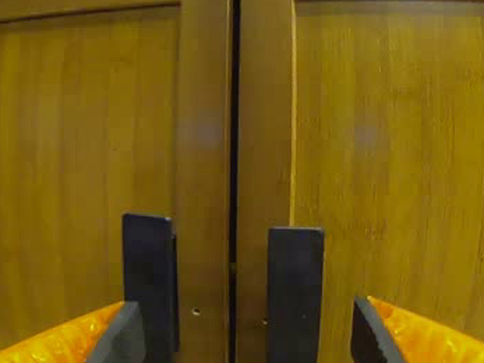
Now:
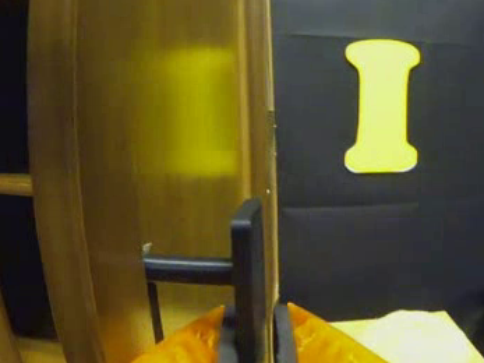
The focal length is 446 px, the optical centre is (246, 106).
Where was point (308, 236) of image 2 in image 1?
hidden
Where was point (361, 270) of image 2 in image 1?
out of view
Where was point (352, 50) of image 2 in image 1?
out of view
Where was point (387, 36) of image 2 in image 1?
out of view
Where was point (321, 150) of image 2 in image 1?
out of view
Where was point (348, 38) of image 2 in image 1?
out of view
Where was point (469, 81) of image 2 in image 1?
out of view
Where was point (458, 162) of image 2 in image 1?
out of view
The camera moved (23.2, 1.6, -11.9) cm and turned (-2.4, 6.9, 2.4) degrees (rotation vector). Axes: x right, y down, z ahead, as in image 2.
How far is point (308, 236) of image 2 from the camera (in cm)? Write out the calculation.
Same point in image 1: hidden, so can't triangulate
Estimated depth ~ 93.9 cm
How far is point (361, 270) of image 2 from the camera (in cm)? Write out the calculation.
Same point in image 1: out of view, so can't triangulate
Estimated depth ~ 93.3 cm
